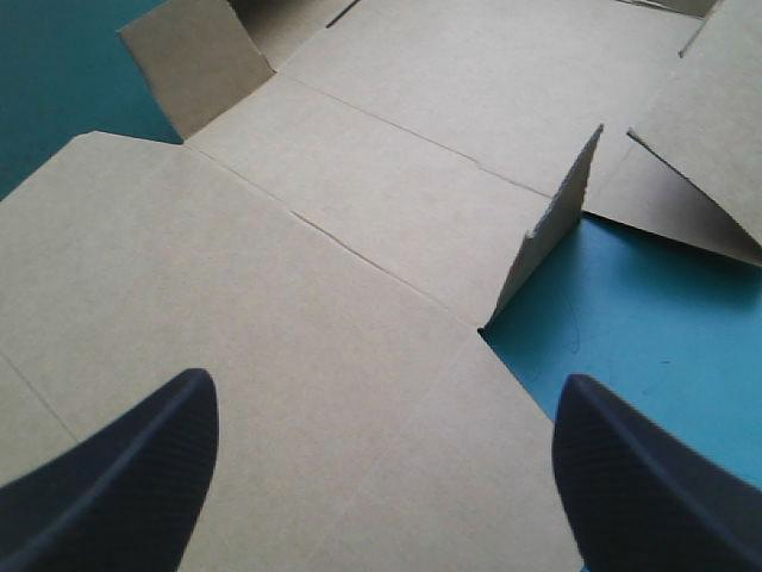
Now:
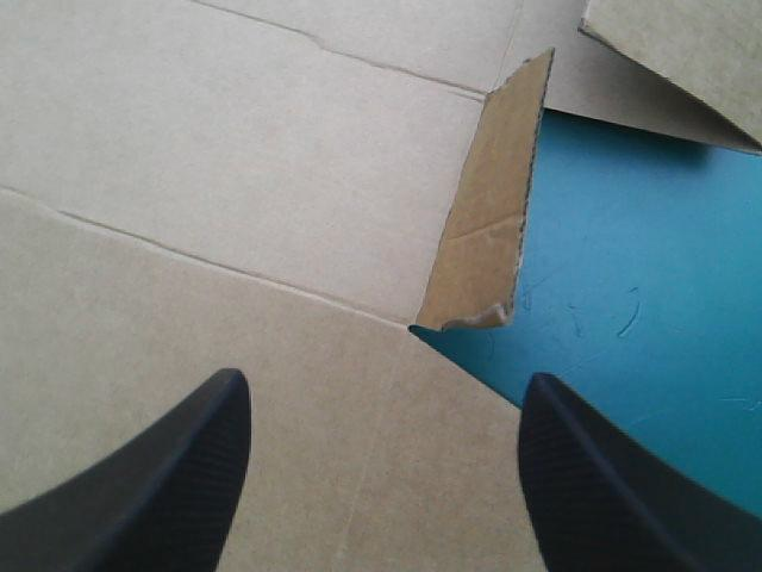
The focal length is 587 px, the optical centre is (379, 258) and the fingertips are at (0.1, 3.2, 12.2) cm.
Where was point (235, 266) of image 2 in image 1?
[377, 264]
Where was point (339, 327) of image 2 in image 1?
[430, 316]
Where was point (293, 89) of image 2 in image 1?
[453, 184]
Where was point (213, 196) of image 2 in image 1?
[381, 225]
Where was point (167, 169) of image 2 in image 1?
[361, 206]
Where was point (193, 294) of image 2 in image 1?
[345, 274]
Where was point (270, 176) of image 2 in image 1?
[421, 223]
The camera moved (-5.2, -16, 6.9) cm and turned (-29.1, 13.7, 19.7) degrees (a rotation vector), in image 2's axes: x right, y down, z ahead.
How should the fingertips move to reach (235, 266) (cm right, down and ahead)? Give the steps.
Match in image 1: (377, 264)
Lens distortion: small
Without the rotation = (377, 264) rotated by (29.1, -13.7, -19.7) degrees = (168, -33)
Disparity in y = -33 - 266 = -299 px
Pixels from centre = -33 - 258 = -291 px
Depth = (focal length * move down - pixels from centre * move ahead) / disparity = (587 * (-16) - (-291) * 6.9) / (-299) = (-9392 - (-2007.9)) / (-299) = -7384.1 / (-299) = 24.7 cm
Right of the camera = (x - centre x) * depth / focal length = (235 - 379) * 24.7 / 587 = -6.1 cm
Down from the camera = (y - centre y) * depth / focal length = (266 - 258) * 24.7 / 587 = 0.3 cm
Offset = (right, down, depth) - fingertips = (-6.1, 0.3, 24.7) - (0.1, 3.2, 12.2) = (-6.2, -2.9, 12.5) cm
Between the fingers? no
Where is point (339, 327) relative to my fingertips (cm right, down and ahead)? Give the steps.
Match in image 1: (430, 316)
Lens distortion: small
Without the rotation = (430, 316) rotated by (29.1, -13.7, -19.7) degrees = (249, 10)
Disparity in y = 10 - 327 = -317 px
Pixels from centre = 10 - 258 = -248 px
Depth = (focal length * move down - pixels from centre * move ahead) / disparity = (587 * (-16) - (-248) * 6.9) / (-317) = (-9392 - (-1711.2)) / (-317) = -7680.8 / (-317) = 24.2 cm
Right of the camera = (x - centre x) * depth / focal length = (339 - 379) * 24.2 / 587 = -1.6 cm
Down from the camera = (y - centre y) * depth / focal length = (327 - 258) * 24.2 / 587 = 2.8 cm
Offset = (right, down, depth) - fingertips = (-1.6, 2.8, 24.2) - (0.1, 3.2, 12.2) = (-1.7, -0.4, 12.0) cm
Between the fingers? no
